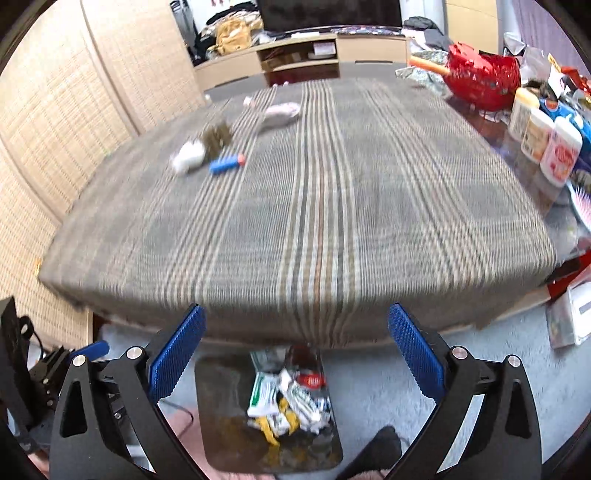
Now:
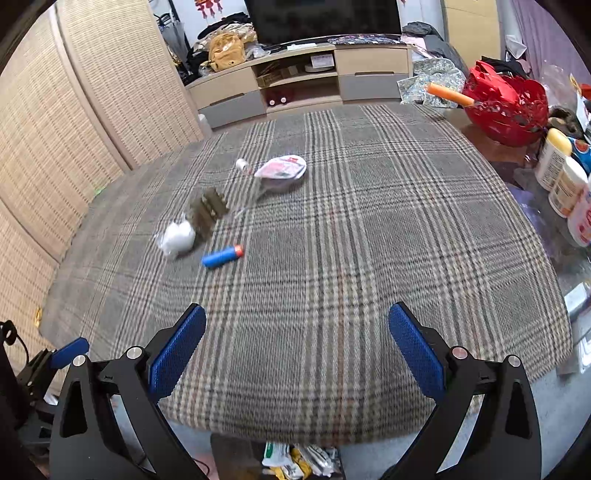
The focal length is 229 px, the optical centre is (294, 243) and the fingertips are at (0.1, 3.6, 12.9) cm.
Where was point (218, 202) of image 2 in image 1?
[226, 133]
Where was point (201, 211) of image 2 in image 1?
[212, 138]
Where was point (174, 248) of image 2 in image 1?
[186, 164]
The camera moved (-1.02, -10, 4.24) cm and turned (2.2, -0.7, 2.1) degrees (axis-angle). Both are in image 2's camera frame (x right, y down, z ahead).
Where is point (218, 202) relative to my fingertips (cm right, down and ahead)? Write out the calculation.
Same point in image 1: (226, 133)
Lens distortion: too large to triangulate
Depth by eye ≈ 27.2 cm
Right of the camera ≈ -9.6 cm
Down from the camera ≈ -5.2 cm
From the fingertips = (right, down, depth) - fingertips = (-9.6, -5.2, 27.2) - (0.1, 3.6, 12.9) = (-9.7, -8.8, 14.3) cm
Between the fingers? no
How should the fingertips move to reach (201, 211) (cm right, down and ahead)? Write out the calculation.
Same point in image 1: (212, 138)
Lens distortion: too large to triangulate
Depth by eye ≈ 25.7 cm
Right of the camera ≈ -11.3 cm
Down from the camera ≈ -3.9 cm
From the fingertips = (right, down, depth) - fingertips = (-11.3, -3.9, 25.7) - (0.1, 3.6, 12.9) = (-11.4, -7.5, 12.8) cm
Between the fingers? no
